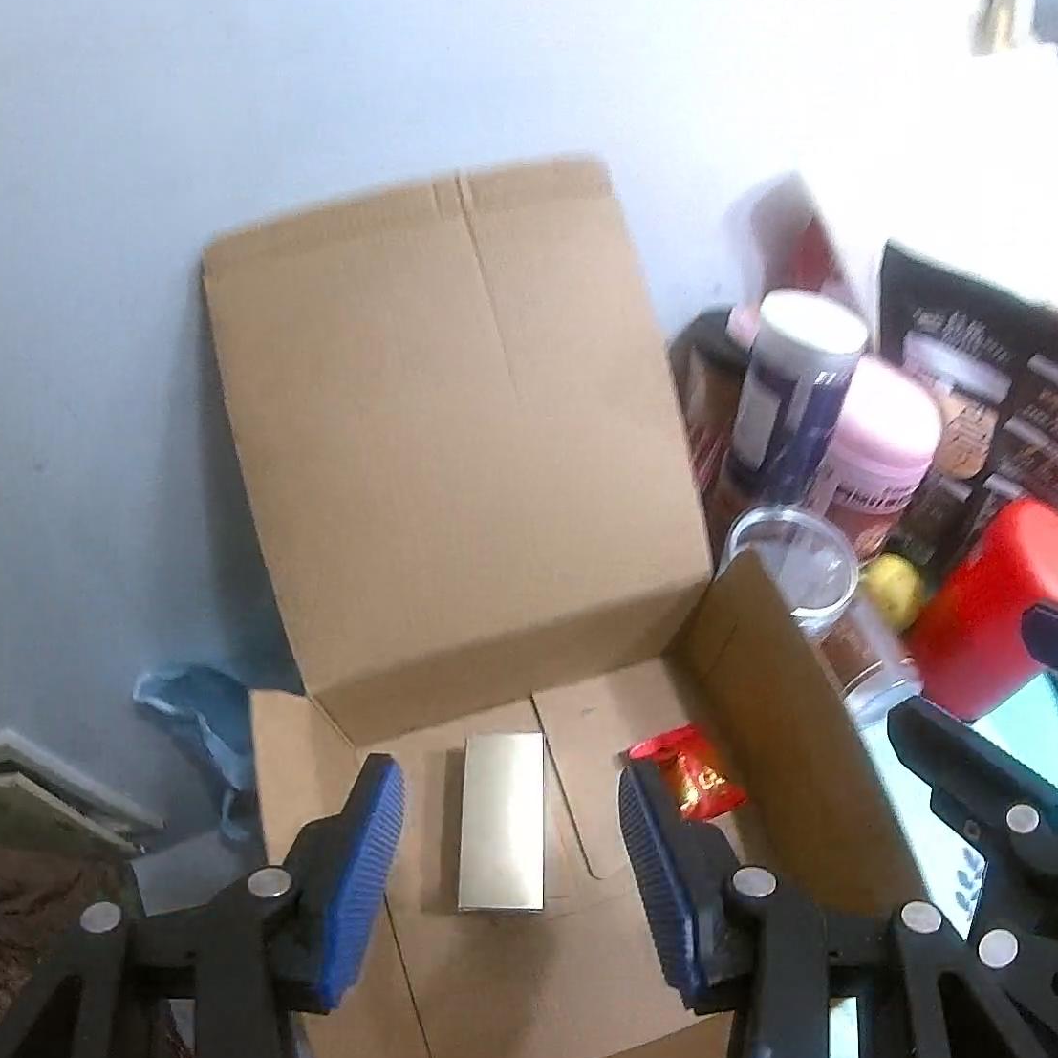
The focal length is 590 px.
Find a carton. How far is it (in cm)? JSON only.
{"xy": [786, 736], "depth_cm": 28.0}
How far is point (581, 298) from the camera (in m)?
0.268
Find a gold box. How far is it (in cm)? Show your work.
Pixel: (501, 836)
Endpoints: (459, 821), (544, 822)
Span in the image = sqrt((544 - 459)^2 + (822 - 821)^2) = 85 px
Real span ≈ 4.4 cm
Depth = focal length * real span / span in the image = 590 * 4.4 / 85 = 30.5 cm
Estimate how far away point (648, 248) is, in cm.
30.4
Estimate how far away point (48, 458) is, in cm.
29.5
